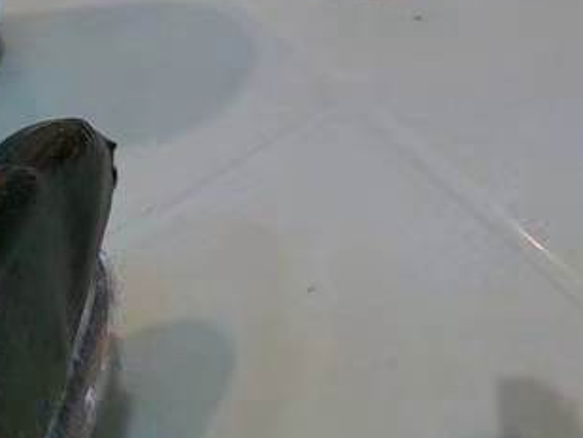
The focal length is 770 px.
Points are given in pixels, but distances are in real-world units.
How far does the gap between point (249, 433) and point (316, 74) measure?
118 mm

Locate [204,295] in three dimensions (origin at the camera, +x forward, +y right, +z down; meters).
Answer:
(0.176, -0.020, 0.017)

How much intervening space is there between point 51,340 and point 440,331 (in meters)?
0.097

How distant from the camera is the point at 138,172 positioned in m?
0.209

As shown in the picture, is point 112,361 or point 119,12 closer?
point 112,361

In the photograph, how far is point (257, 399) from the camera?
156mm

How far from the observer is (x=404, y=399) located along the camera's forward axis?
0.500ft

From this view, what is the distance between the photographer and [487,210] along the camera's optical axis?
184 millimetres

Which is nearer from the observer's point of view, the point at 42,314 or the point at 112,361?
the point at 42,314

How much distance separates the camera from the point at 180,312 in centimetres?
17.3

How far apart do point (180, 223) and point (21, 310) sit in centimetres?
11.9

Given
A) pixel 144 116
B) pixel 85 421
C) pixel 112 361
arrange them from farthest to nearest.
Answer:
pixel 144 116, pixel 112 361, pixel 85 421

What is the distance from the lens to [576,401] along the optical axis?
0.148 metres

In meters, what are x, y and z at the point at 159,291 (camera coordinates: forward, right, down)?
(0.178, -0.030, 0.016)

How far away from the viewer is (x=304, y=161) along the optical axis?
20.5 centimetres

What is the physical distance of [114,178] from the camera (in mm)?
112

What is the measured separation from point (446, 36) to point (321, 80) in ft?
0.143

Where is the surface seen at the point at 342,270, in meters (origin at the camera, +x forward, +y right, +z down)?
(0.176, 0.011, 0.011)

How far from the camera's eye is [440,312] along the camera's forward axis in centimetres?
16.6

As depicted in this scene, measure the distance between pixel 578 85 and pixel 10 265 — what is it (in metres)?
0.182

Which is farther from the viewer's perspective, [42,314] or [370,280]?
[370,280]

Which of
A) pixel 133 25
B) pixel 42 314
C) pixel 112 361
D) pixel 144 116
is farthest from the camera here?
pixel 133 25

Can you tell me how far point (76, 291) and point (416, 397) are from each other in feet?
0.266
